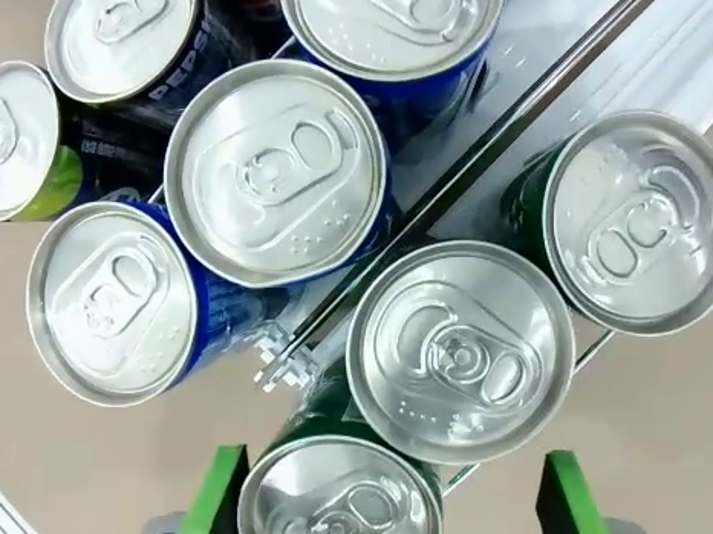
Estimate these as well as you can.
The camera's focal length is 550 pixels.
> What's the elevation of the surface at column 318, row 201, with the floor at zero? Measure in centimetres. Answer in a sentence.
Measured up from the floor, the surface at column 318, row 201 is at 13.9 cm.
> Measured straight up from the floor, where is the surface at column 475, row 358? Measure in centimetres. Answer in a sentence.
Relative to the floor, the height of the surface at column 475, row 358 is 14.0 cm.
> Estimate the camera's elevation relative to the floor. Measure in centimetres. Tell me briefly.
The camera is 26.0 cm above the floor.
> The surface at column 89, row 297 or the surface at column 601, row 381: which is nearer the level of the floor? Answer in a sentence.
Of the surface at column 89, row 297 and the surface at column 601, row 381, the surface at column 601, row 381 is lower.
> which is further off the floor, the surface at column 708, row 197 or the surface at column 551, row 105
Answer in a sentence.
The one that's higher is the surface at column 708, row 197.
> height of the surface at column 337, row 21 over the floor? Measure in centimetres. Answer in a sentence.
Measured up from the floor, the surface at column 337, row 21 is at 13.8 cm.
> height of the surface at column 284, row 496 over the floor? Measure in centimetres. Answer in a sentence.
Relative to the floor, the height of the surface at column 284, row 496 is 14.0 cm.
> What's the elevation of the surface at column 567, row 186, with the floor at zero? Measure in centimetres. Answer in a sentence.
The surface at column 567, row 186 is 13.7 cm above the floor.
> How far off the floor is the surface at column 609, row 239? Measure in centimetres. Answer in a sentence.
Relative to the floor, the height of the surface at column 609, row 239 is 13.8 cm.
